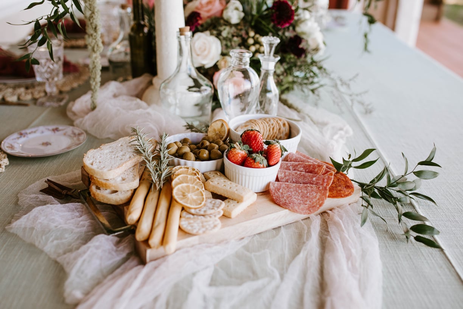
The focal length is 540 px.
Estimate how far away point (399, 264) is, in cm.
86.3
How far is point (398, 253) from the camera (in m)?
0.884
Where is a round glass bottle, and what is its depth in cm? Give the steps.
Location: (187, 86)
Edge pixels: (180, 28), (193, 123)
Span in pixels = √((193 - 180)² + (123 - 28)²) = 96 px
Physical span ≈ 22.1 cm
Distance = focal length · physical span / span in pixels = 540 · 22.1 / 96 = 124.3 cm
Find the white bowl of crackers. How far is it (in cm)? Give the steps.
Location: (267, 128)
Edge pixels: (229, 121), (300, 136)
Span in pixels = √((300 - 229)² + (136 - 121)²) = 73 px
Physical span ≈ 14.5 cm
Distance = focal length · physical span / span in pixels = 540 · 14.5 / 73 = 107.3 cm
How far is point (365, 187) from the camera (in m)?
1.003
